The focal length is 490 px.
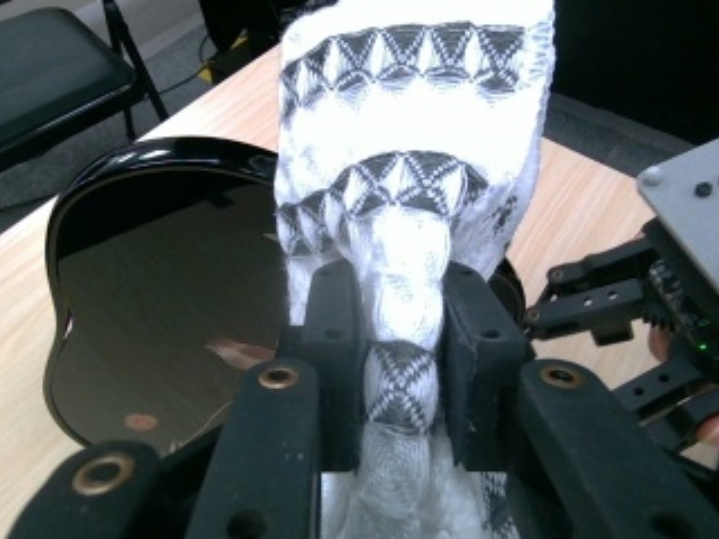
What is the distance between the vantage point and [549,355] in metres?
0.37

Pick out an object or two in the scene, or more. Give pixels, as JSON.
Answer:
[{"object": "patterned cloth", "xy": [410, 169]}]

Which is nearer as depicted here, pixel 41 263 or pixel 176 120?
pixel 41 263

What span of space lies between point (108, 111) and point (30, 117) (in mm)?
140

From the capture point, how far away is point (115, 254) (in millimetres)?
151

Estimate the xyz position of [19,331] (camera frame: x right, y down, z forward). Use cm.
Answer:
(-26.9, 4.9, 37.5)

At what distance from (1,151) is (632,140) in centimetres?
152.5

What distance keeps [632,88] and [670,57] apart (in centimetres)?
11.6

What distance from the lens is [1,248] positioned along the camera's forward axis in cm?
41.9

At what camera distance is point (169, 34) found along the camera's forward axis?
1678 mm

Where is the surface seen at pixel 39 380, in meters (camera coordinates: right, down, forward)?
(-0.238, 0.083, 0.353)

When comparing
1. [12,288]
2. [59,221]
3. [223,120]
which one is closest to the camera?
[59,221]

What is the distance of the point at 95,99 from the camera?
908 mm

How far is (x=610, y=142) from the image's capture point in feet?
4.57

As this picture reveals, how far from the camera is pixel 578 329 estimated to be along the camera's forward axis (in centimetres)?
22.4

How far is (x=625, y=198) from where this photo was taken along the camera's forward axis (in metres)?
0.45

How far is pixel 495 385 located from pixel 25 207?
1488mm

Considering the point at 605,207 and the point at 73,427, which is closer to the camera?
the point at 73,427
